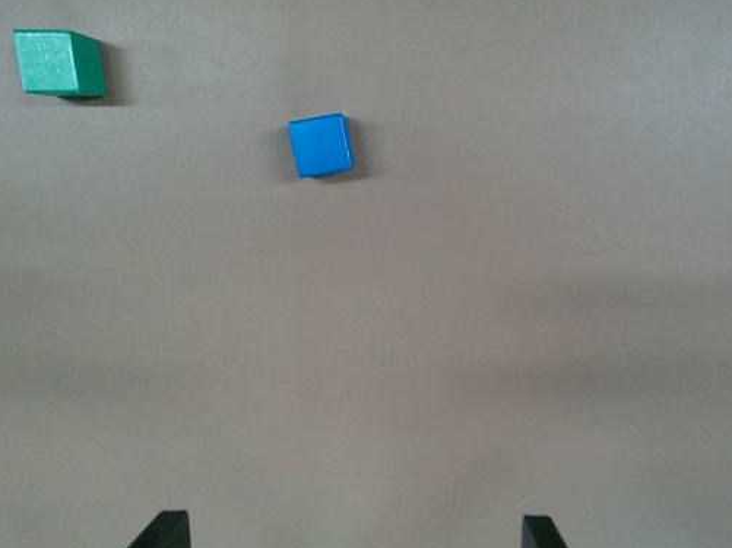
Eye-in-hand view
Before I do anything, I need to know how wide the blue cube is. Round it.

about 5 centimetres

